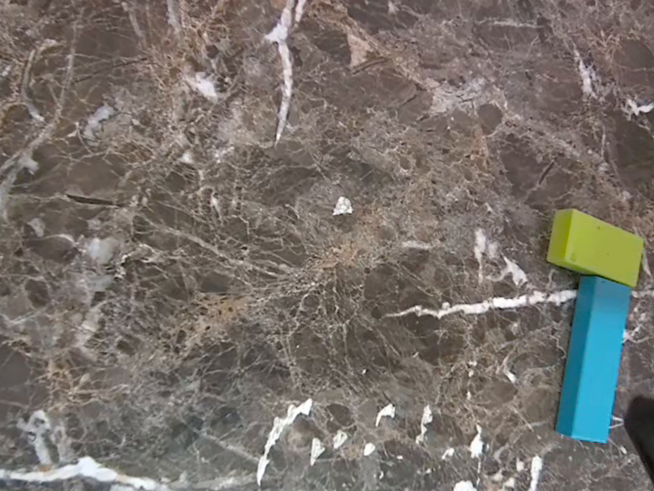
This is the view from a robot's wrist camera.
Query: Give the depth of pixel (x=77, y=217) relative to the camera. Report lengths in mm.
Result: The z-distance from the camera to pixel (x=77, y=217) is 244 millimetres.
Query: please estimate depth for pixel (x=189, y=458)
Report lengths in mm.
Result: The depth of pixel (x=189, y=458) is 257 millimetres.
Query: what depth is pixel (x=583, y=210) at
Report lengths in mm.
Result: Pixel (x=583, y=210) lies at roughly 340 millimetres from the camera.
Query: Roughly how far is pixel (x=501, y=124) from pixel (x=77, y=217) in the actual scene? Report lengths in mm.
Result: Taking depth into account, pixel (x=501, y=124) and pixel (x=77, y=217) are 223 millimetres apart.
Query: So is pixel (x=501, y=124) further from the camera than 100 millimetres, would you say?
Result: Yes.
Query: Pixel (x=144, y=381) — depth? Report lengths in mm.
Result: Pixel (x=144, y=381) lies at roughly 251 millimetres from the camera.
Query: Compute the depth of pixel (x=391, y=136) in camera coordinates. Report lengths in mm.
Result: From where the picture was taken, pixel (x=391, y=136) is about 295 millimetres away.
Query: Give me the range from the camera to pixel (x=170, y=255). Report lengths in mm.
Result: Pixel (x=170, y=255) sits 256 millimetres from the camera.
